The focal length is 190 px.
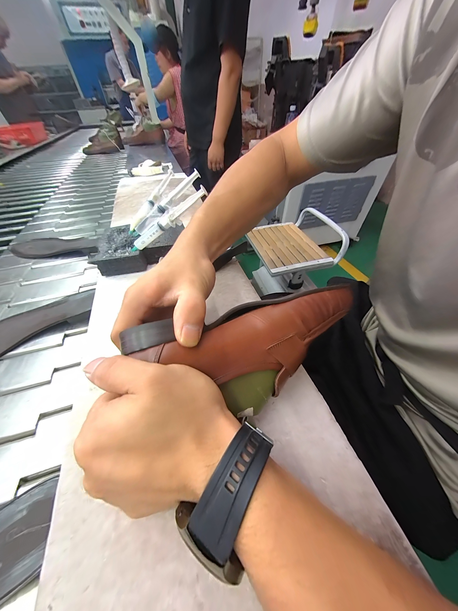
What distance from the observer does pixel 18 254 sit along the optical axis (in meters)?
0.501

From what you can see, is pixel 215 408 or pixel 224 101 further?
pixel 224 101

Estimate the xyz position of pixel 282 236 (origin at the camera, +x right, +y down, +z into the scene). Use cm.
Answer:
(26.1, -33.8, 94.3)

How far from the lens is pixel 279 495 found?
10.0 centimetres

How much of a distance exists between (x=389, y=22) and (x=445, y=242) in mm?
212

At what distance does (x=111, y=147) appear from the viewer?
1.411 m

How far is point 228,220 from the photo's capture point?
249 mm

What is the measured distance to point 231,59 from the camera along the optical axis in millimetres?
810

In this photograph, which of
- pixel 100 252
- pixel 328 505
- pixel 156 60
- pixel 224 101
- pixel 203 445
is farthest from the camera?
pixel 156 60

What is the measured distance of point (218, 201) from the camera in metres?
0.244

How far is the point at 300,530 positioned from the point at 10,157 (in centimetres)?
221.2

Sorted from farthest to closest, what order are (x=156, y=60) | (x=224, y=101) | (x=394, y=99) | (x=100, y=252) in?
(x=156, y=60)
(x=224, y=101)
(x=100, y=252)
(x=394, y=99)

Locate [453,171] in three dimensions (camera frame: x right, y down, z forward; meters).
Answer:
(0.187, -0.112, 0.161)

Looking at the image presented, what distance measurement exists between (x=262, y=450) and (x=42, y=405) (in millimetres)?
302

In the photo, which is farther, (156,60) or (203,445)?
(156,60)

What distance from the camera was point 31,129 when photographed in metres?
1.594

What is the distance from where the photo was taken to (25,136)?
1600mm

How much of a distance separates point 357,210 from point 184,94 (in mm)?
1325

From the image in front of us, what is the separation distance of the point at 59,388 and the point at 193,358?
248mm

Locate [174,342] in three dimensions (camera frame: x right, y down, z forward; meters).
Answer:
(-0.045, 0.030, 0.159)

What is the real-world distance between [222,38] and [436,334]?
1.246m

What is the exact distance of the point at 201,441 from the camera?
0.115 metres

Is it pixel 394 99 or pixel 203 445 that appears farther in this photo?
pixel 394 99
